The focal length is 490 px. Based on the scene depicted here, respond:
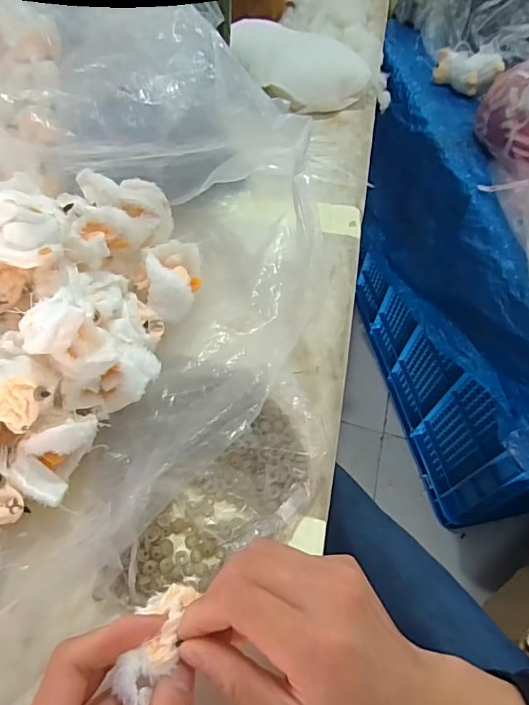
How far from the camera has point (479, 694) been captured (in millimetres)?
251

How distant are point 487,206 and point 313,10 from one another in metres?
0.387

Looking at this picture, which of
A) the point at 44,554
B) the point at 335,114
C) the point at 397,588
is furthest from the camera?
the point at 335,114

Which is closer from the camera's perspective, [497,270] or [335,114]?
[335,114]

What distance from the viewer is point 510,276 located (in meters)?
0.722

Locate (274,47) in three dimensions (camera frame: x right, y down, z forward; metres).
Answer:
(0.012, -0.363, 0.582)

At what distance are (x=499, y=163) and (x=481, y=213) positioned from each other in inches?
4.79

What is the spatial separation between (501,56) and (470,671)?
1.044m

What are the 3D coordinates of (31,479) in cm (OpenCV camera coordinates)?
(-14.8, 8.1, 31.0)

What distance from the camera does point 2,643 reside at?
0.946ft

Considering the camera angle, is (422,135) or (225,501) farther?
(422,135)

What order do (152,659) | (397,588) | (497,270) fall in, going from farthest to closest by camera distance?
(497,270) > (397,588) > (152,659)

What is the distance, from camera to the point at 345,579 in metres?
0.240

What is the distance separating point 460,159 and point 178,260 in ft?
2.157

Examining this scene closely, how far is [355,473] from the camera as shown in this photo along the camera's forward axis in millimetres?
1046

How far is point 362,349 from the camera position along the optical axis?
1.237m

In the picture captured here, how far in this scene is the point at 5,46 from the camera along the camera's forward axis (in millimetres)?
501

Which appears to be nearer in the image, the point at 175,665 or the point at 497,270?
the point at 175,665

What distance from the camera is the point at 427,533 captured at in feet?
3.372

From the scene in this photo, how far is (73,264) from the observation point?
343mm

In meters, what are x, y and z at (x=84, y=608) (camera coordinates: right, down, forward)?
(-0.112, 0.159, 0.302)

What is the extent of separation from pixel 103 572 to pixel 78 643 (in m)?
0.070

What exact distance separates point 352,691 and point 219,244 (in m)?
0.386
